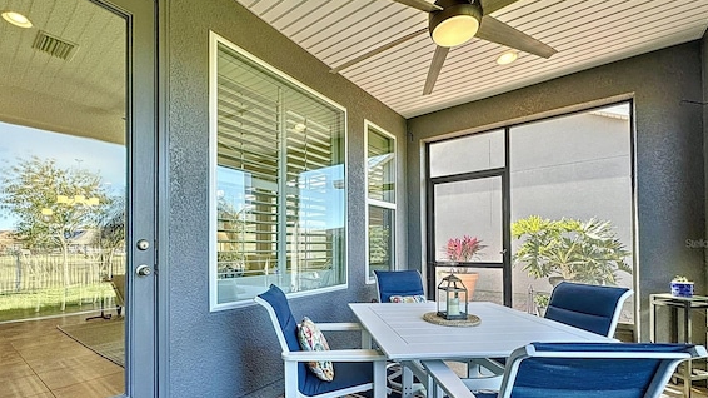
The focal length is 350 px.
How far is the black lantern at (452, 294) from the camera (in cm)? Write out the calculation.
Edge pixels: (452, 273), (452, 320)
True size ≈ 30.0 cm
Size in the image = 320 − 273 = 47 px
Depth = focal length × true size ÷ size in the image = 350 × 30.0 ÷ 47 = 223.4 cm
